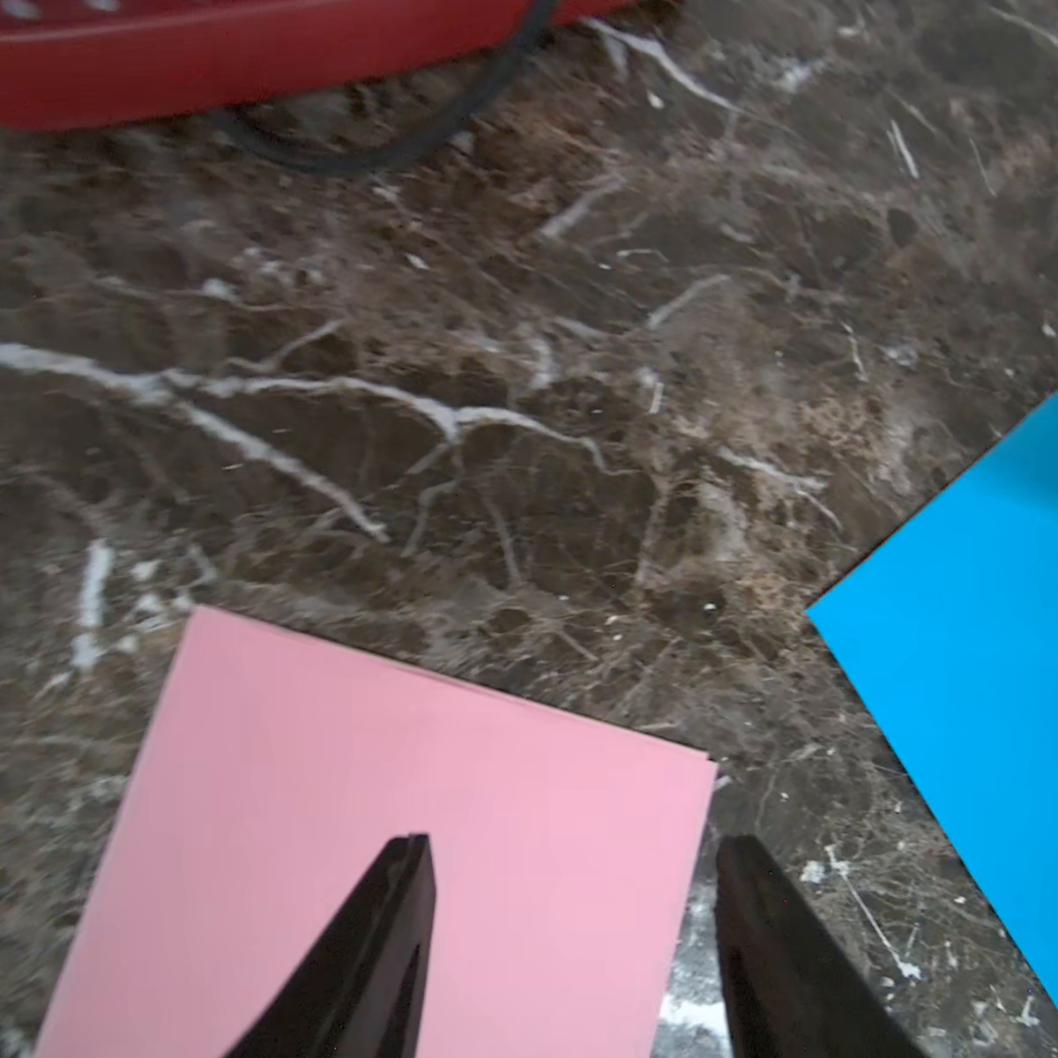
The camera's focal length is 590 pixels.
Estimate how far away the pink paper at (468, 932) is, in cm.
20.1
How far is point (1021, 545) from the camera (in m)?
0.263
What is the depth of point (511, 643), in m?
0.219
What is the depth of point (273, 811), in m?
0.199
